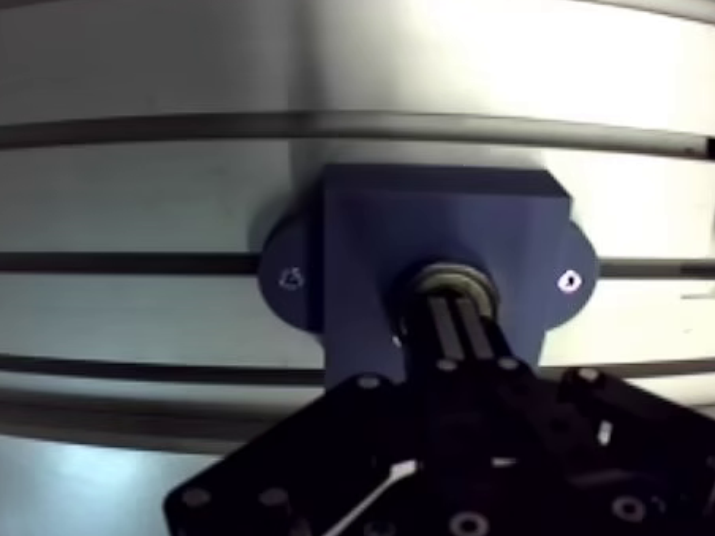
Give me the range from the camera to the metal bearing @ [453, 282]. [centimeters] Answer in a sentence.
The distance between the camera and the metal bearing @ [453, 282] comes out to 18.0 cm.
What's the as-the-crow-flies distance from the metal bearing @ [453, 282] to pixel [147, 19]? [centimeters] Answer in a sentence.
Measured point to point, the metal bearing @ [453, 282] and pixel [147, 19] are 12.4 cm apart.
closer to camera: pixel [147, 19] or pixel [687, 345]? Answer in a sentence.
In the comparison between pixel [147, 19] and pixel [687, 345], the closer to the camera is pixel [147, 19].
Along the viewing direction, how far away is the dark blue housing @ [370, 231]? [centimeters] Answer in a sentence.
Along the camera's viewing axis, the dark blue housing @ [370, 231] is 17.9 cm out.
depth from camera for pixel [484, 40]
[centimeters] Answer in a sentence.
The camera is separated from pixel [484, 40] by 17.5 cm.
How far from the camera would you say the slotted table @ [70, 168] is? [centimeters] Answer in a sentence.
The range from the camera to the slotted table @ [70, 168] is 19.1 cm.
Distance of pixel [527, 149] from the lens? [centimeters] Answer in a sentence.
Judging by eye, pixel [527, 149] is 19.3 cm from the camera.
